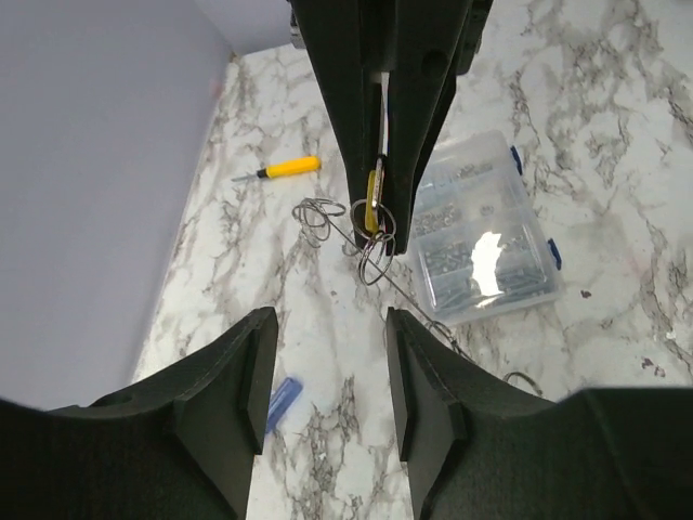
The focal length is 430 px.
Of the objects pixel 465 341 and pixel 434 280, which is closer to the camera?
pixel 465 341

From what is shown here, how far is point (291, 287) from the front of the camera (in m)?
0.554

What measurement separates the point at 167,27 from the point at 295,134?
0.271m

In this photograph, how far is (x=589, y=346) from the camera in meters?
0.401

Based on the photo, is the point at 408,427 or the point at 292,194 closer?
the point at 408,427

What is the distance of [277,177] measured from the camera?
636 mm

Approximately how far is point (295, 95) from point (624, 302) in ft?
1.806

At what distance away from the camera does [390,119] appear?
14.1 centimetres

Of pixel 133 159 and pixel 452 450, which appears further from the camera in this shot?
pixel 133 159

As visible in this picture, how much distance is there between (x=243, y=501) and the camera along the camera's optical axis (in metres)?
0.105

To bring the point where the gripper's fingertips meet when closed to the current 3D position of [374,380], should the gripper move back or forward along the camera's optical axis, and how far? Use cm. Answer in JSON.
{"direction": "forward", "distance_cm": 31.9}

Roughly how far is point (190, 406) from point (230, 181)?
0.645 meters

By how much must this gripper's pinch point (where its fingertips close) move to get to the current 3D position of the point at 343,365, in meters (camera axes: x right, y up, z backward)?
(-0.001, -0.096, -0.339)

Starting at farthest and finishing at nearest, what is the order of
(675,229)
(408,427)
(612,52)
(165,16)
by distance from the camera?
(165,16), (612,52), (675,229), (408,427)

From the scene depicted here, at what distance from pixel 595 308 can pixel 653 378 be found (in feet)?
0.251

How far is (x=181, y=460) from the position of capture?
0.067 meters

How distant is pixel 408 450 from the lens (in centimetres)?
10.4

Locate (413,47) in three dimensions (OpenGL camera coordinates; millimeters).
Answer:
(18, 63, -121)

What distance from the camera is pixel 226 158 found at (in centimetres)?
69.6

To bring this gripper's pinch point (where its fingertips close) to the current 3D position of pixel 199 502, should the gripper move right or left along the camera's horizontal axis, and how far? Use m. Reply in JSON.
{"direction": "left", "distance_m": 0.020}

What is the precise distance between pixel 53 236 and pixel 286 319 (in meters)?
0.298

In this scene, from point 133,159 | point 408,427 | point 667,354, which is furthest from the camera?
point 133,159

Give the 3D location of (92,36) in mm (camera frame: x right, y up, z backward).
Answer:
(-340, 302, -554)

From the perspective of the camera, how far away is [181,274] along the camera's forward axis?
639 mm

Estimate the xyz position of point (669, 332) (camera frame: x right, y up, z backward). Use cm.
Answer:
(29.1, -6.1, -38.2)

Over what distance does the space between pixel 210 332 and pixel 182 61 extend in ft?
1.489

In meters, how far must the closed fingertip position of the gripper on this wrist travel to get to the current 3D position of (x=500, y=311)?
0.313
